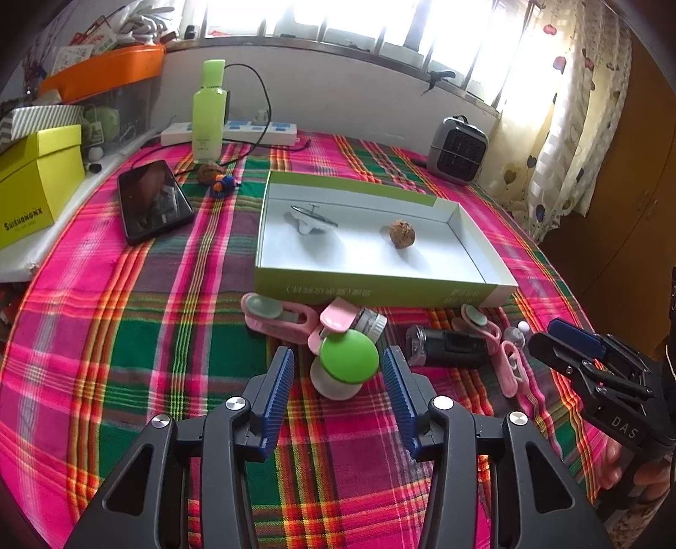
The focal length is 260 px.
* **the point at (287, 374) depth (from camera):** 10 centimeters
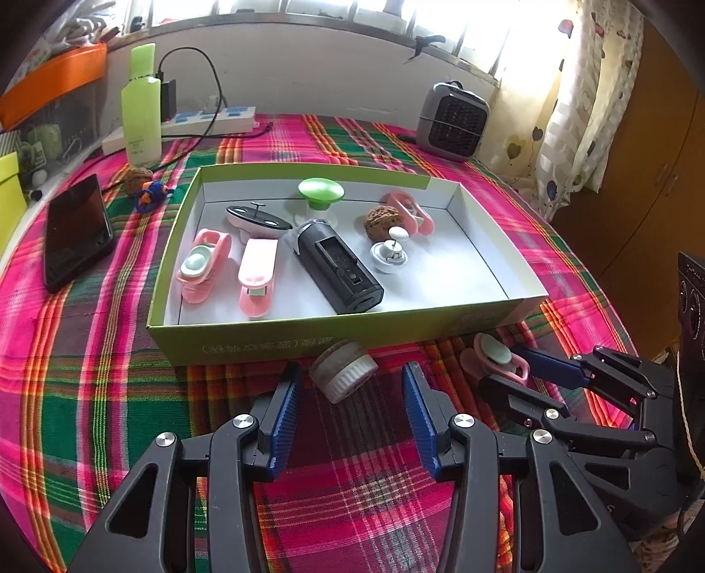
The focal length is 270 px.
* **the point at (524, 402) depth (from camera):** 11 centimeters
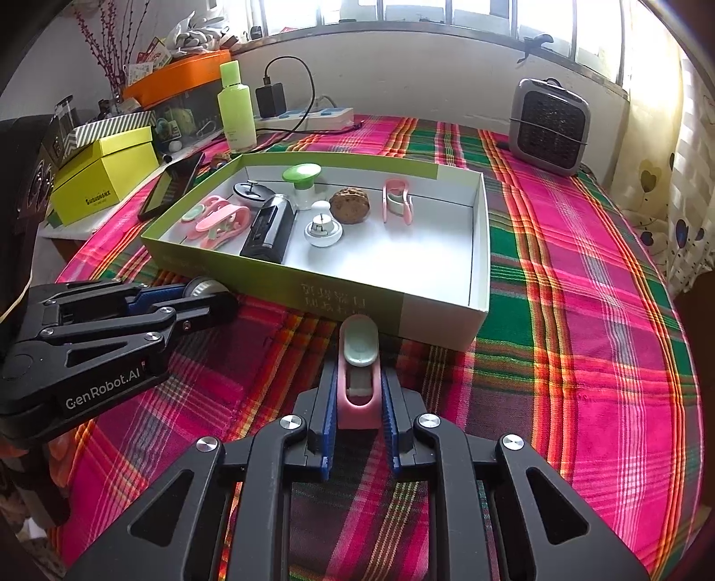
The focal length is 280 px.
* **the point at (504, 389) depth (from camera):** 12 centimeters
